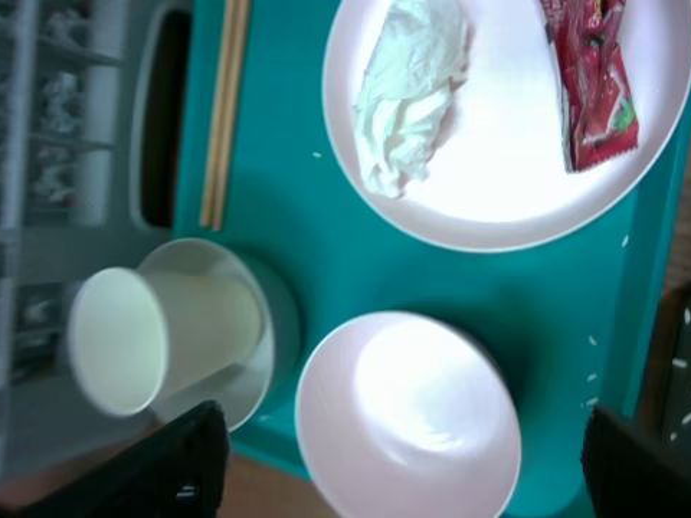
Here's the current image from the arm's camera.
### In the eye-in-hand camera, how far vertically is the dish rack @ (48, 81) from the gripper's approach line?
A. down: 53 mm
B. up: 53 mm
B. up: 53 mm

### The bowl @ (405, 412): how far in front of the fingers, along the direction the hand points?
A. 94 mm
B. 304 mm
C. 139 mm
D. 206 mm
C. 139 mm

### How far do I shift left or right to line up with the dish rack @ (48, 81)?
A. right: 202 mm
B. left: 202 mm
B. left: 202 mm

### Estimate how far the large white plate @ (498, 202) sits to the left or right of the gripper tips.
A. left: 50 mm
B. right: 50 mm
B. right: 50 mm

